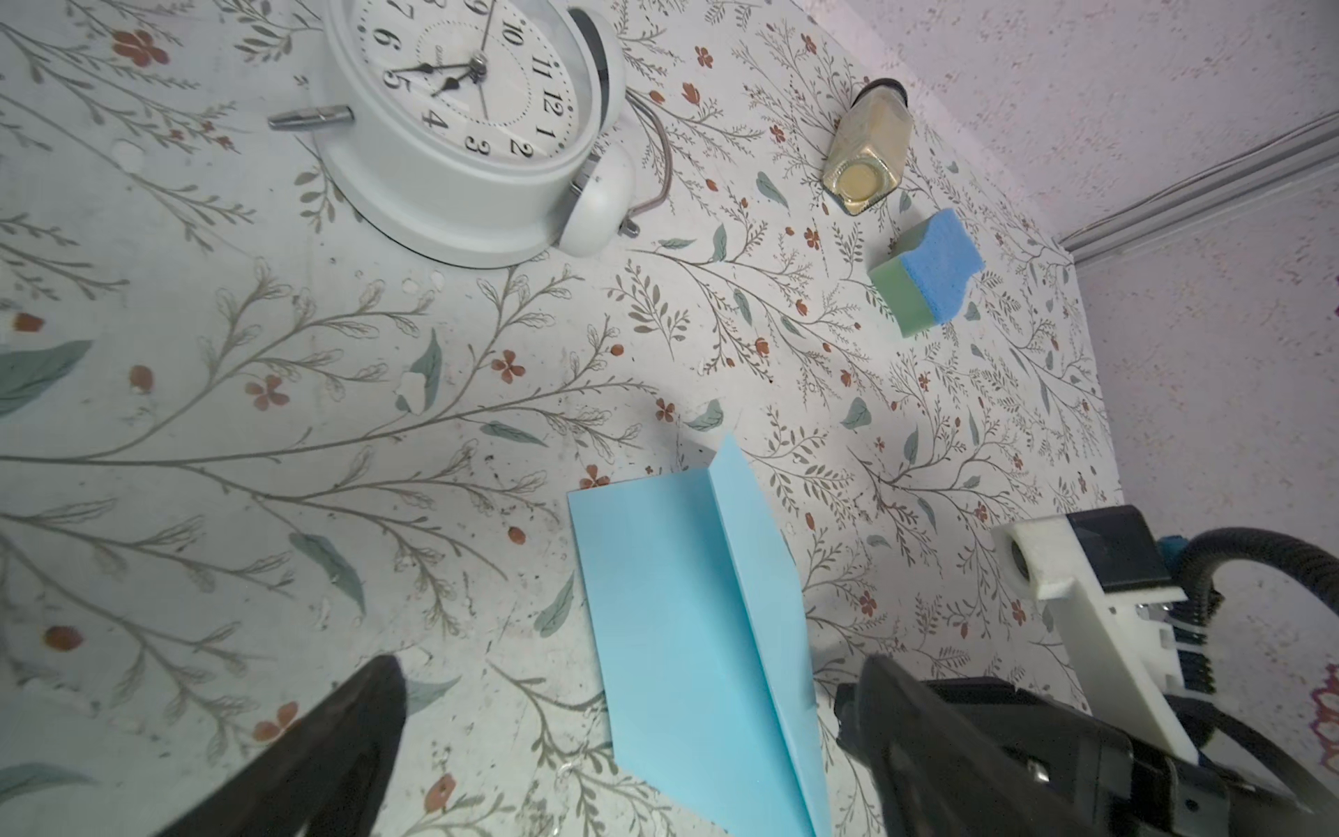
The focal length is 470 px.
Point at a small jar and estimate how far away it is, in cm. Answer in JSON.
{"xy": [867, 155], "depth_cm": 33.5}
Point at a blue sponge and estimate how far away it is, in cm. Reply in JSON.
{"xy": [932, 266], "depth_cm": 35.9}
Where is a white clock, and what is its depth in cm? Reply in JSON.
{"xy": [467, 97], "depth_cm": 18.2}
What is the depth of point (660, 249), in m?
0.270
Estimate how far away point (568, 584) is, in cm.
20.1
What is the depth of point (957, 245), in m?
0.386
